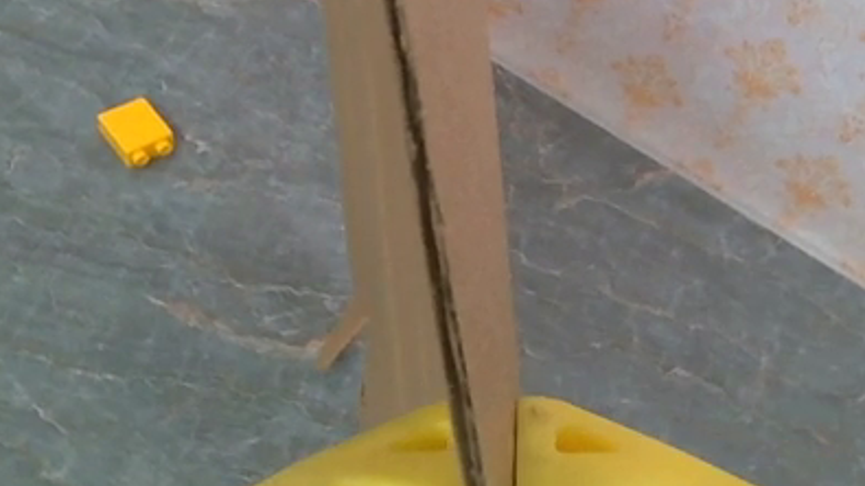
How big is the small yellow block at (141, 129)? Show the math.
True size ≈ 3.5 cm
Edge pixels: (111, 145), (163, 119)
Apparent size = sqrt((163 - 111)^2 + (145 - 119)^2) = 58 px
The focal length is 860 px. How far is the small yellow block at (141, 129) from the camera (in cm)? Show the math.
Distance = focal length * true size / apparent size = 860 * 3.5 / 58 = 51.9 cm
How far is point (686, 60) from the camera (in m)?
0.63
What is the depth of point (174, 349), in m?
0.47
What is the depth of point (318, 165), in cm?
57.8
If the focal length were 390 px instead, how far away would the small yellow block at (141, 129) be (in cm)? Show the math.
Distance = focal length * true size / apparent size = 390 * 3.5 / 58 = 23.5 cm
